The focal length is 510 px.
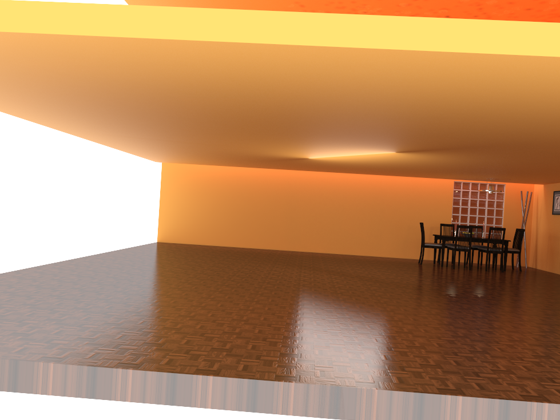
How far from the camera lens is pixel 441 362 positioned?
3107 millimetres

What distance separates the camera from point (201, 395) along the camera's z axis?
2.60 m

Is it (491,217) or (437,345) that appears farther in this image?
(491,217)

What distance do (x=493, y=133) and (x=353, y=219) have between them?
20.5 ft

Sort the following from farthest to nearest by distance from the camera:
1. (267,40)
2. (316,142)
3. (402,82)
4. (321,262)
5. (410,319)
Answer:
(321,262)
(316,142)
(410,319)
(402,82)
(267,40)

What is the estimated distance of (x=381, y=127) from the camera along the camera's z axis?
4807 mm

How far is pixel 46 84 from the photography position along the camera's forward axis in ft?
12.7

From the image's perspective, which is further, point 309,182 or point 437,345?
point 309,182

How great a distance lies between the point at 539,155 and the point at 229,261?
463 cm

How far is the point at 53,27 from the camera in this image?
8.70 feet

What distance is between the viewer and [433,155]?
21.9ft

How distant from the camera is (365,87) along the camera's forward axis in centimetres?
336

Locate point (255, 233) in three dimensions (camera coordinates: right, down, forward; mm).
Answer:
(-522, 504, 11023)

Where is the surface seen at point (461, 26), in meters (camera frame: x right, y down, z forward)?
(0.91, -0.92, 2.53)

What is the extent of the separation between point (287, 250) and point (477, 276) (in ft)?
13.5

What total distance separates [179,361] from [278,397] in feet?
2.00

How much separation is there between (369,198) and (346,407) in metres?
8.57

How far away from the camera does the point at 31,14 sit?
8.72 ft

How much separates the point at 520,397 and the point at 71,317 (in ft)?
9.72

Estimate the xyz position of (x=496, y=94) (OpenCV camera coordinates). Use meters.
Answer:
(1.41, -0.76, 3.31)

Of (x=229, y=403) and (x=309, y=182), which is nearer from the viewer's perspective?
(x=229, y=403)

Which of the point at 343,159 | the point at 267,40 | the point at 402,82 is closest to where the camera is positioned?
the point at 267,40

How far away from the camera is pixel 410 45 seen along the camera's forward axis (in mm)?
2548
